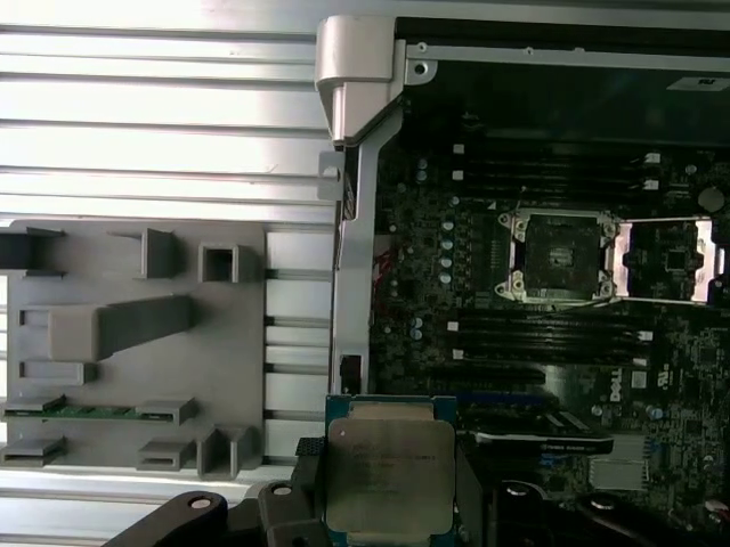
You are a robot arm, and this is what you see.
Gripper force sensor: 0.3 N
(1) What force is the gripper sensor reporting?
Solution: The gripper force sensor reports 0.3 N.
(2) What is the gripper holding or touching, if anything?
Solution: It is holding a square processor chip with a metal lid.
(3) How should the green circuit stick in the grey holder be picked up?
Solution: Gently, by its edges.
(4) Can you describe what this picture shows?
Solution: A wrist camera looks down at an open computer chassis with a dark motherboard, next to a grey fixture plate on a ribbed metal surface.
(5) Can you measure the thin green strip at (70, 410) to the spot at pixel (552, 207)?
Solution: 420 mm.
